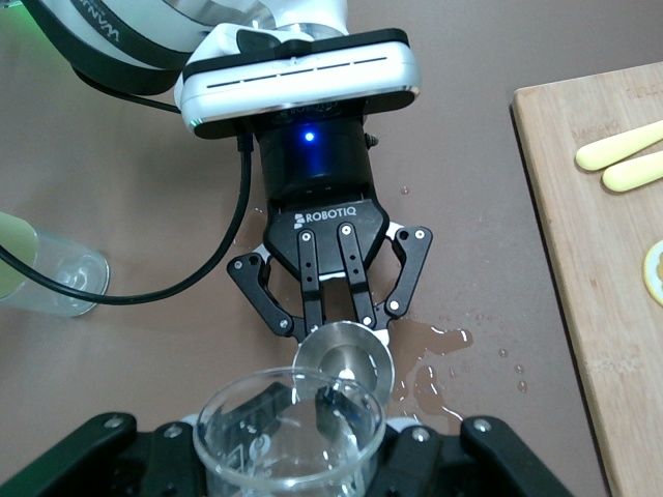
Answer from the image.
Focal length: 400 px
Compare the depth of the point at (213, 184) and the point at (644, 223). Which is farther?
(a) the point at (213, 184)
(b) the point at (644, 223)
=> a
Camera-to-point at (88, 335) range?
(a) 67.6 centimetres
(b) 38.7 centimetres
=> b
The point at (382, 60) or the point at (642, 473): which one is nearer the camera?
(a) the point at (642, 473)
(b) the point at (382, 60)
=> b
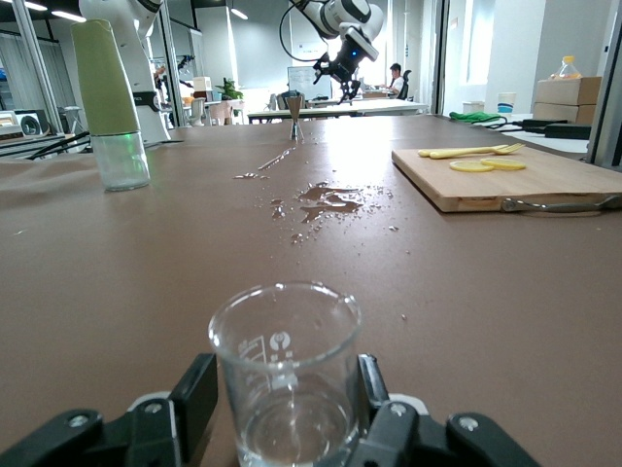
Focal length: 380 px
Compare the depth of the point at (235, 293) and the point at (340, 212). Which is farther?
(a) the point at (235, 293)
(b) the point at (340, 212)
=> b
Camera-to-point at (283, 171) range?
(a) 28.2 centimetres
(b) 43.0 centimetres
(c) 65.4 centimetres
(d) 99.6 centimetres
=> c
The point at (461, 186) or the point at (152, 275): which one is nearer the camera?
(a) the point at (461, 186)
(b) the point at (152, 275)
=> b
